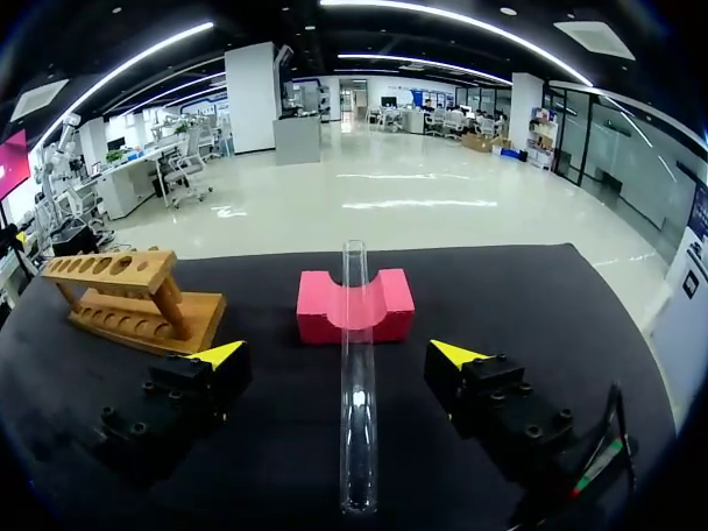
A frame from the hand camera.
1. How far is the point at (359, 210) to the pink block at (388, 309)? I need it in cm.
220.1 cm.
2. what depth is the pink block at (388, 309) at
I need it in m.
0.162 m.
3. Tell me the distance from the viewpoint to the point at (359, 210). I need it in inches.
90.2 in.
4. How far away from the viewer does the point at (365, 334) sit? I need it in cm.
17.1 cm.
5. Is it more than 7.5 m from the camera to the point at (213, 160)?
No.
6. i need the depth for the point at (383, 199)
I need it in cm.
250.4 cm.
